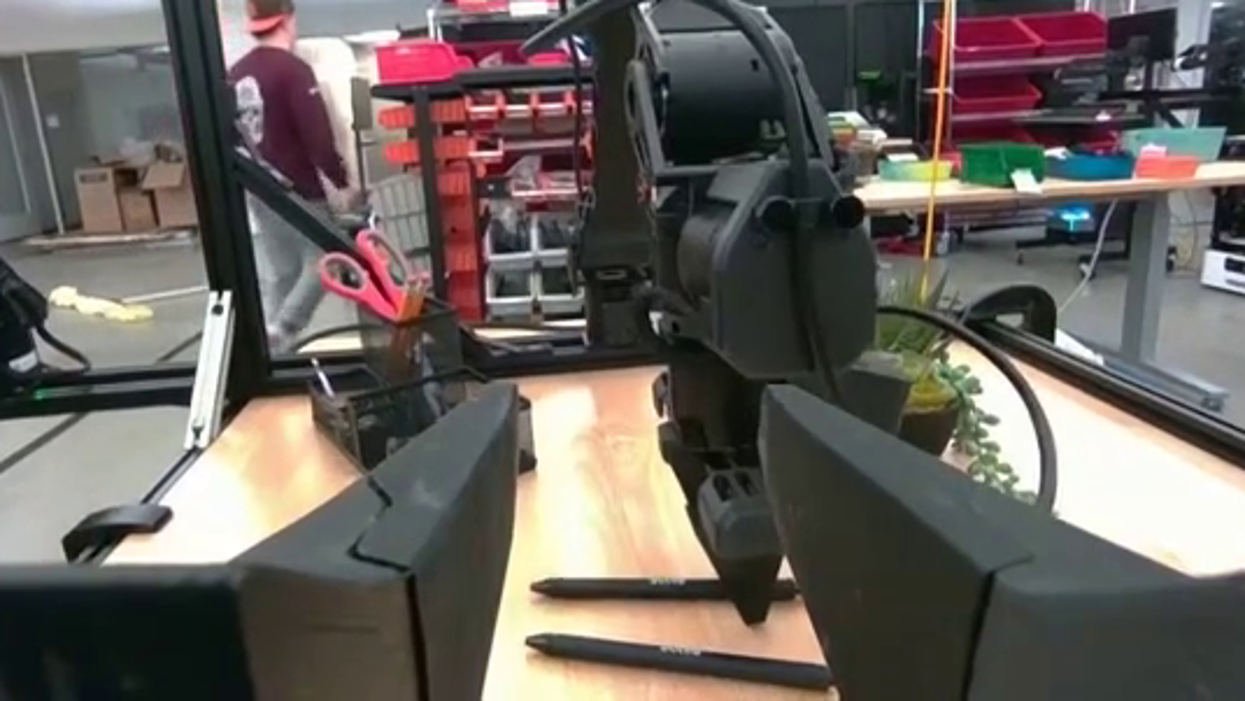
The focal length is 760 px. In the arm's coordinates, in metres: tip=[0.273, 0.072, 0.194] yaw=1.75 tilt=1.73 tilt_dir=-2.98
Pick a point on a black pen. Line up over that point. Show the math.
Black pen: at (664, 657)
Going straight down, the gripper lands: below the image
Error right in the image ≈ 0.017 m
Error up in the image ≈ 0.199 m
Image right, in the arm's axes = (cos(yaw), sin(yaw)) = (cos(1.75), sin(1.75)) = (-0.178, 0.984)
Image up, in the arm's axes = (-sin(yaw), cos(yaw)) = (-0.984, -0.178)
Move = error right × image right + error up × image up = 0.017 × (-0.178, 0.984) + 0.199 × (-0.984, -0.178) = (-0.199, -0.019) m
New position = tip + move = (0.273, 0.072) + (-0.199, -0.019) = (0.074, 0.053) m
Length of the move = √((-0.199)² + (-0.019)²) = 0.200 m
Already lined up (within 0.02 m)? 0.200 ≥ 0.02, so no
